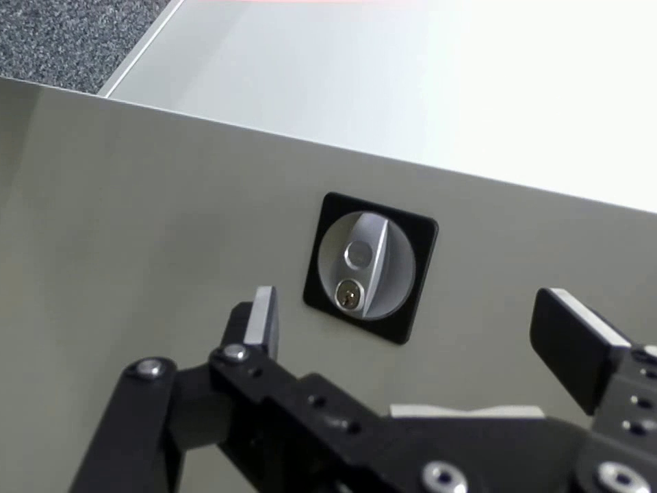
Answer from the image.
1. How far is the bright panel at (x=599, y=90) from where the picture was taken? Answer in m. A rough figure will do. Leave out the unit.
0.67
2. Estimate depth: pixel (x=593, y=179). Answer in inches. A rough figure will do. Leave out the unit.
24
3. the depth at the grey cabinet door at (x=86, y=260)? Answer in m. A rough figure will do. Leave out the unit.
0.53
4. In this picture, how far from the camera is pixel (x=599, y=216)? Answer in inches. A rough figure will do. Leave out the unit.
10
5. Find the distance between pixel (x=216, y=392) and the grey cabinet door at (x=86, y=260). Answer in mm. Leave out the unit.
487
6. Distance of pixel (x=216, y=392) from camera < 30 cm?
yes
